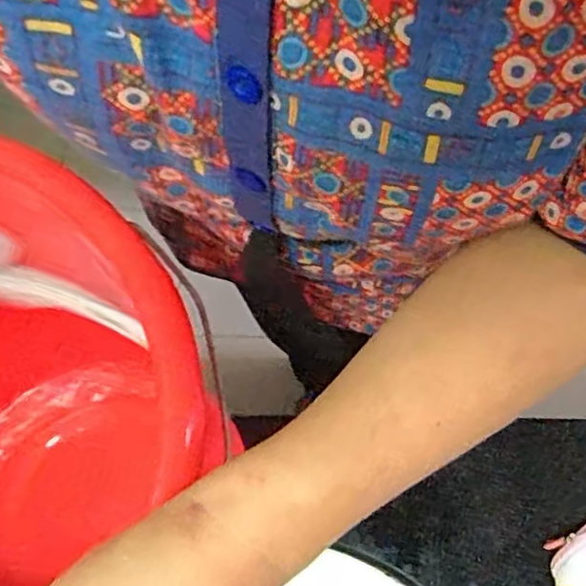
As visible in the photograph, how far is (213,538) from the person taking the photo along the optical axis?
0.746 ft

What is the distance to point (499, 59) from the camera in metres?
0.193

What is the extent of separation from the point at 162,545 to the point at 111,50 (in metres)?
0.169

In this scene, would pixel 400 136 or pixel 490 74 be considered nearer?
pixel 490 74

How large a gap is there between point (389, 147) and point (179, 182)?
0.389ft

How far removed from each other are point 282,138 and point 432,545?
15.68 inches

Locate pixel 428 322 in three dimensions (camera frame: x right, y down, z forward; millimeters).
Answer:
(60, 13, 276)

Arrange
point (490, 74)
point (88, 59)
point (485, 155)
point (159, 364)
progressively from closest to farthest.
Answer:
1. point (490, 74)
2. point (485, 155)
3. point (88, 59)
4. point (159, 364)

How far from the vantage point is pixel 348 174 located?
0.248 meters

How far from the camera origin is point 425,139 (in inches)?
8.76

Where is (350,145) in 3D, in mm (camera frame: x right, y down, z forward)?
(23, -52, 239)

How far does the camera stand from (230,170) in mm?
281

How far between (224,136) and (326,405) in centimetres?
11.1

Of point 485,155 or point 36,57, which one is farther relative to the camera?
point 36,57

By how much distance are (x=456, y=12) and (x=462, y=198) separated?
0.068m

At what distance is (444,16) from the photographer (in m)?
0.194

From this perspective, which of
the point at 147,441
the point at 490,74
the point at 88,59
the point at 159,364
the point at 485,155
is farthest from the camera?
the point at 147,441

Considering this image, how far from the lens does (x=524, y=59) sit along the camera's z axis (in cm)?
18.9

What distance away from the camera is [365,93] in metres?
0.223

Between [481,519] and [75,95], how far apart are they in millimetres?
441

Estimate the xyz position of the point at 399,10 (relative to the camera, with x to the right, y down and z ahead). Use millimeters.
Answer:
(32, -81, 194)

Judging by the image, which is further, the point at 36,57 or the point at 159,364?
the point at 159,364

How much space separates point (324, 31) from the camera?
21.7 cm
